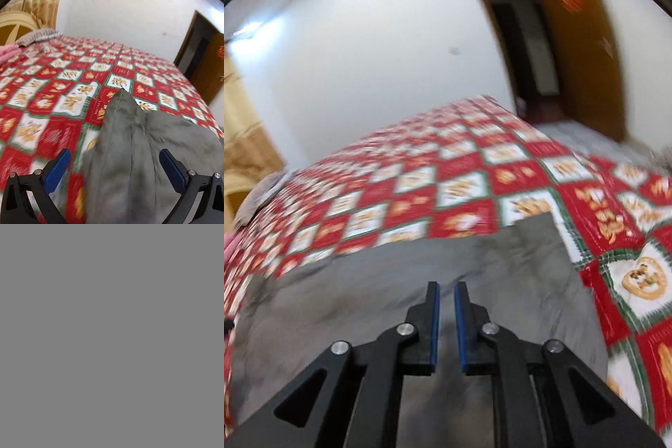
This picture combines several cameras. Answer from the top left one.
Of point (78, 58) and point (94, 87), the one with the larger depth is point (78, 58).
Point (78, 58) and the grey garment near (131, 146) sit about 45.6 cm from each other.
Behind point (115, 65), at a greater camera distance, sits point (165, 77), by 8.0 cm.
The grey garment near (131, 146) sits 16.4 cm from the camera.
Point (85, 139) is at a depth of 17.5 cm.
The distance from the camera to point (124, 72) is 41.4 cm.
